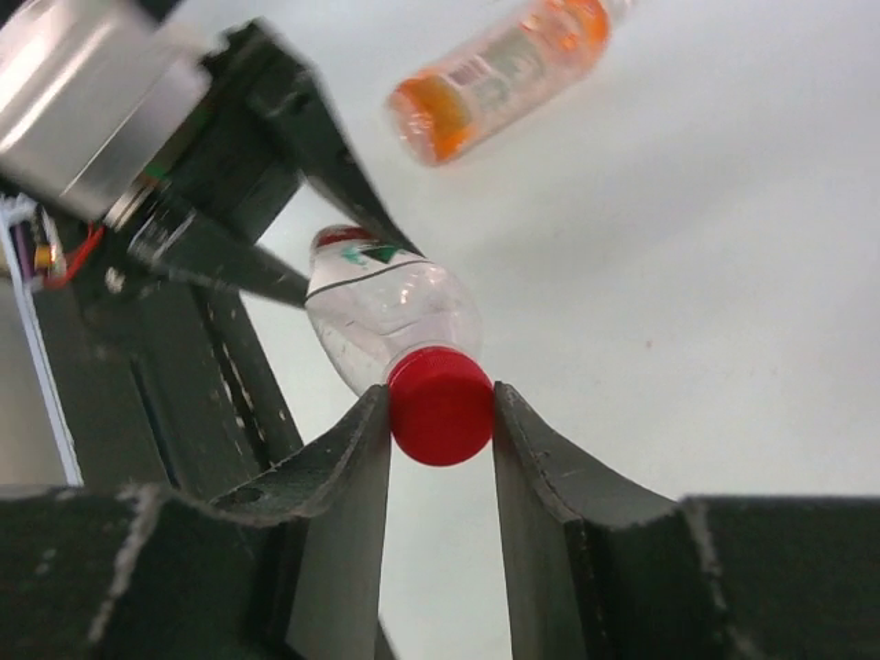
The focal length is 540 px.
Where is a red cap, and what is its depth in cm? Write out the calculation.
Pixel: (442, 391)
Opposite edges: (440, 348), (440, 465)
Apparent span = 465 - 348 = 117 px
Real span ≈ 3.2 cm
Depth = focal length * real span / apparent span = 540 * 3.2 / 117 = 14.8 cm
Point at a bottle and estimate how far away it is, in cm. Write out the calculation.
Pixel: (395, 322)
Opposite edges: (348, 385), (463, 287)
Apparent span = sqrt((463 - 348)^2 + (385 - 287)^2) = 151 px
Real span ≈ 5.7 cm
Depth = focal length * real span / apparent span = 540 * 5.7 / 151 = 20.4 cm
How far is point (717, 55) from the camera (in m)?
0.44
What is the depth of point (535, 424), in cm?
10.9
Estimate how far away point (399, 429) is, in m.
0.14
